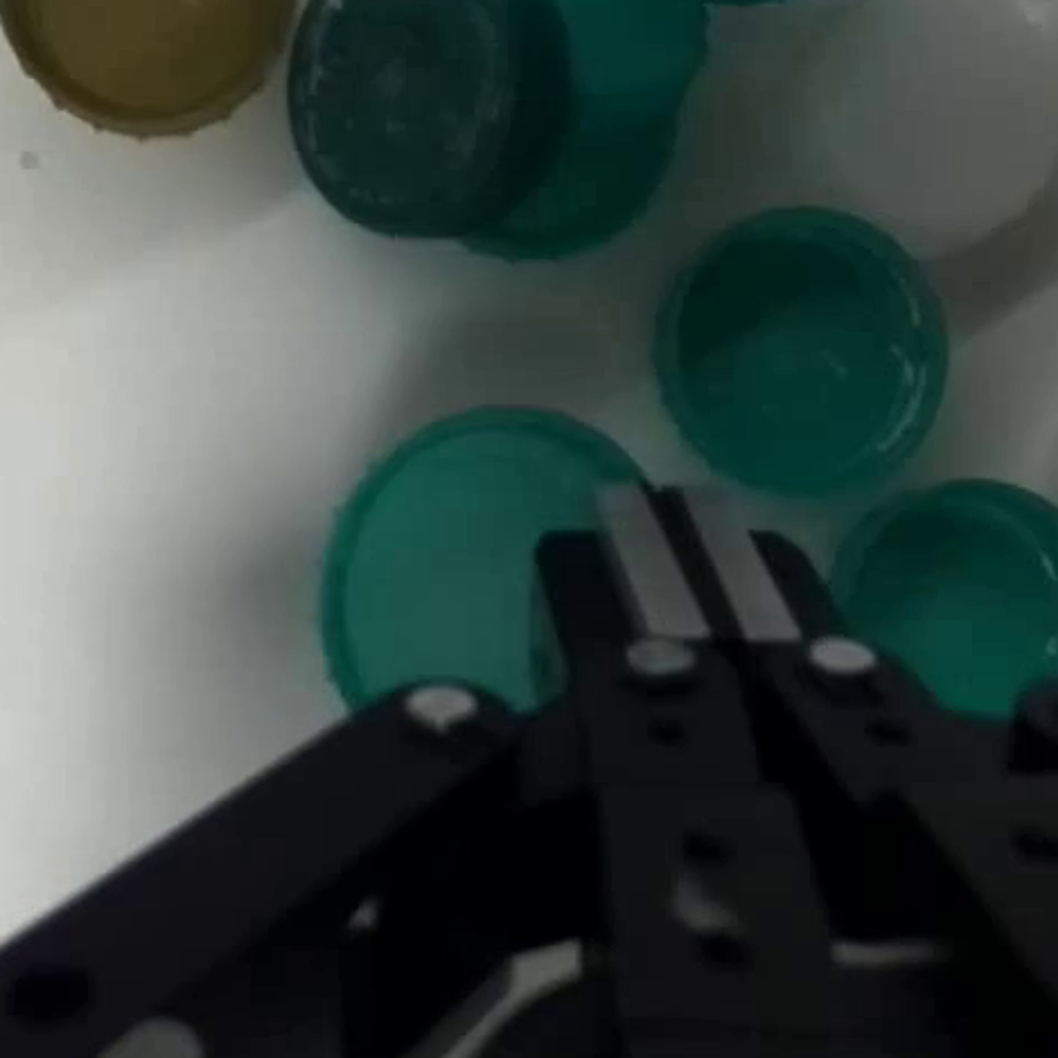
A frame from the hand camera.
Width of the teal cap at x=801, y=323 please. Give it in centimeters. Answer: About 4.2 centimeters across.
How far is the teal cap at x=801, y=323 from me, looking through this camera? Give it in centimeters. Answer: Maybe 22.1 centimeters.
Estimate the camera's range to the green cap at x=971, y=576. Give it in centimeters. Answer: It's roughly 22.1 centimeters from the lens.
